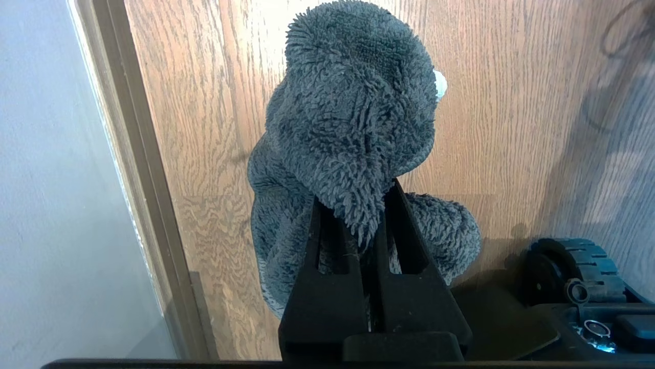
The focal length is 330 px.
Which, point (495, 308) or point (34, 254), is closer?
point (34, 254)

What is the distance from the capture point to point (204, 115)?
0.482m

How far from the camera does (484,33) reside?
1.409 feet

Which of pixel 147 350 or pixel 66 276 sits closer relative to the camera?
pixel 66 276

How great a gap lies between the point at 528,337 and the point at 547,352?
0.025 metres

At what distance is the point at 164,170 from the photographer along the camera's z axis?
0.524m

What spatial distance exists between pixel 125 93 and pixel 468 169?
490 mm

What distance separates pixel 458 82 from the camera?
456mm

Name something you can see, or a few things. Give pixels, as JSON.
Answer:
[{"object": "fuzzy dark grey cloth", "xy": [353, 118]}]

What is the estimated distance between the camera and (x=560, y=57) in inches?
17.30

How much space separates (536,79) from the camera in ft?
1.482

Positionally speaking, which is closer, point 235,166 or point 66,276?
point 66,276

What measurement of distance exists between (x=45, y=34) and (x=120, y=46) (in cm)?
9.0

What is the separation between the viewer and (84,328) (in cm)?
40.0

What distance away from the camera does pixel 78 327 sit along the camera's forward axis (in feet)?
1.284

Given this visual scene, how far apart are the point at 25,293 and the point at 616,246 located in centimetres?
81.6

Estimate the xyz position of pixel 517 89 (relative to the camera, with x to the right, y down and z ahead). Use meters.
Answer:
(0.257, -0.137, 0.458)

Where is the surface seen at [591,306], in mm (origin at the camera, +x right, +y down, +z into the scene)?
(306, 136, 389)
